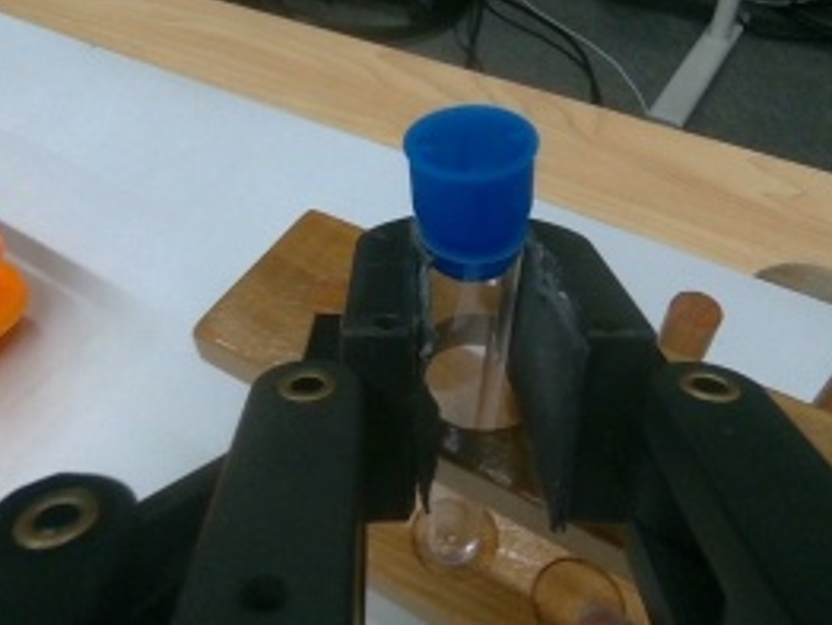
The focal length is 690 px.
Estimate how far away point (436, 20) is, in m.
1.607
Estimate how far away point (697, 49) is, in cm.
143.8
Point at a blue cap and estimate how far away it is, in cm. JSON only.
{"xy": [471, 144], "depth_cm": 7.1}
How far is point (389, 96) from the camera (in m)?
0.348
